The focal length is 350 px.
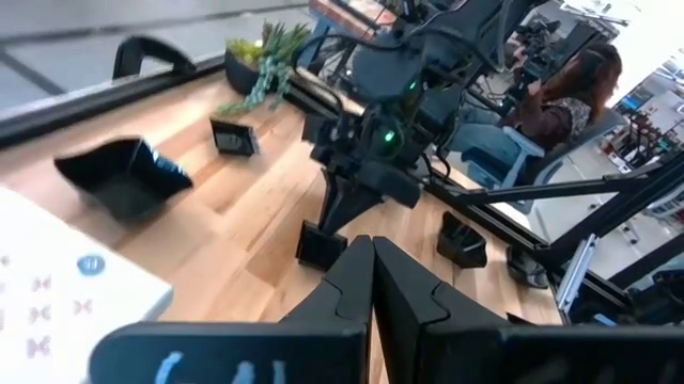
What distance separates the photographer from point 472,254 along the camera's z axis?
0.543 m

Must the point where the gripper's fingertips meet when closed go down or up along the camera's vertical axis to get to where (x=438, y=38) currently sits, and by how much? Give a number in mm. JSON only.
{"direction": "up", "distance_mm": 180}

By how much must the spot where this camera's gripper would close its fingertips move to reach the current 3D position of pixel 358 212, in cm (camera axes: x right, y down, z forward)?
(0.7, 0.2, 30.1)

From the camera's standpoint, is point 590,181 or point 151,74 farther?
point 590,181

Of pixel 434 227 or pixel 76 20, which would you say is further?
pixel 76 20

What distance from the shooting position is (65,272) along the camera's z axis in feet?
0.413

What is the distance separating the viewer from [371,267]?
0.268 feet

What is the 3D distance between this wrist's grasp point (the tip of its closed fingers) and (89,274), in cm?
10.9

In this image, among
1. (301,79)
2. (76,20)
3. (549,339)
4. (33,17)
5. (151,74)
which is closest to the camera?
(549,339)

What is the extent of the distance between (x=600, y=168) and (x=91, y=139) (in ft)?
17.919

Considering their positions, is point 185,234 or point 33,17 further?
point 33,17

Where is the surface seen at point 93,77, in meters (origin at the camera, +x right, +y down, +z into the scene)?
(-1.276, -0.600, 1.742)

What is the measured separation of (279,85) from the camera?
1.913ft

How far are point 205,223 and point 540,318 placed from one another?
0.532 metres

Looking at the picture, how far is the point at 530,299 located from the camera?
23.08 inches

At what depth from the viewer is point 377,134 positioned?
37.8 centimetres

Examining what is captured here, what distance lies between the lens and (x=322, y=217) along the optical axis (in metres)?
0.418

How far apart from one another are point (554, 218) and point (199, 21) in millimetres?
3454

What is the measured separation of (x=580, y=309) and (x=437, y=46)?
0.672m

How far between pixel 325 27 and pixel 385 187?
4.997 feet

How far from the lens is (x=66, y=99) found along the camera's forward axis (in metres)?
0.374

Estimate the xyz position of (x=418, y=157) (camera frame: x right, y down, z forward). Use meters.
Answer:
(0.140, -0.072, 0.656)

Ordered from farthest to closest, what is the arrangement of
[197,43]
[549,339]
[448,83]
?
[197,43] → [448,83] → [549,339]

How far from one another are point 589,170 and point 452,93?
4.704 meters

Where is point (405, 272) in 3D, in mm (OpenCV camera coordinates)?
(14, 18, 79)

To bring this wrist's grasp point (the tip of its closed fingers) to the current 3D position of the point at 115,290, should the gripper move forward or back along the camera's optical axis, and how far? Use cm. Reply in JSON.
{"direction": "forward", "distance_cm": 2.1}

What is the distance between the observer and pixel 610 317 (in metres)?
0.714
